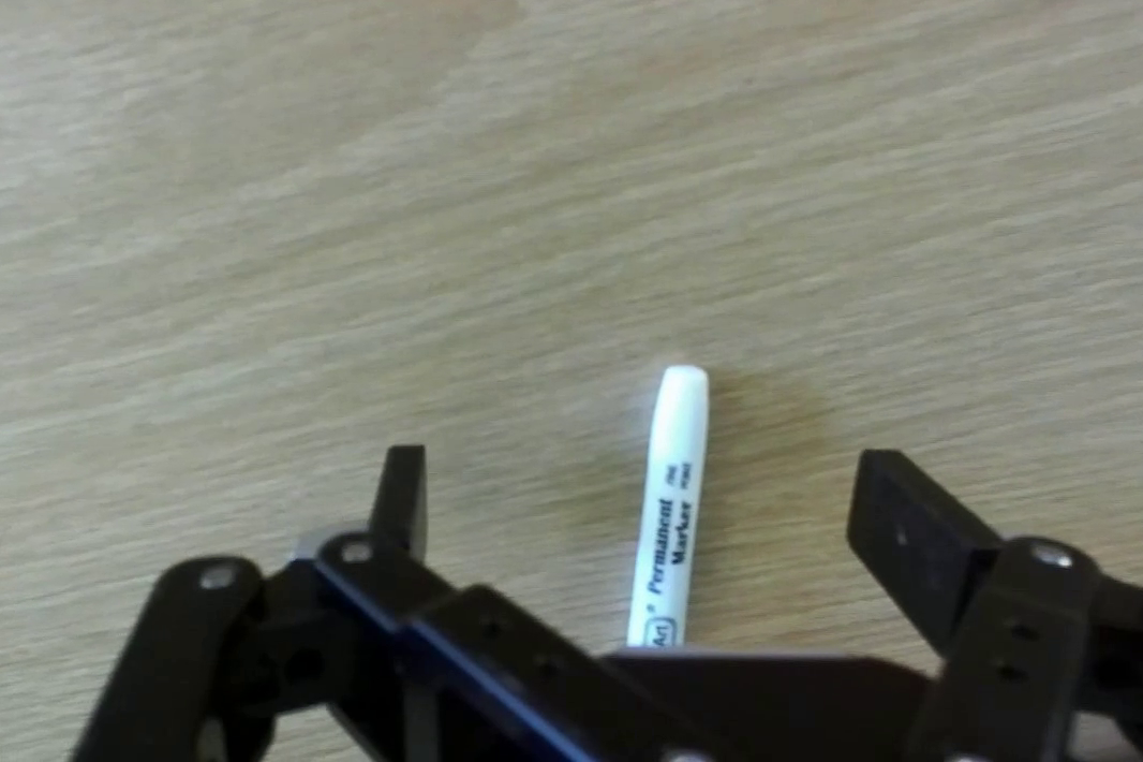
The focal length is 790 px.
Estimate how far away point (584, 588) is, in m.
0.189
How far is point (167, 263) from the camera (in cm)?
15.8
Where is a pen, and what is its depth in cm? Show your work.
Pixel: (672, 506)
Endpoints: (643, 504), (698, 510)
Apparent size = sqrt((698 - 643)**2 + (510 - 504)**2) = 55 px
Real size ~ 1.2 cm
Distance = focal length * real size / apparent size = 790 * 1.2 / 55 = 17.2 cm
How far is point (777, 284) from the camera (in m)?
0.165
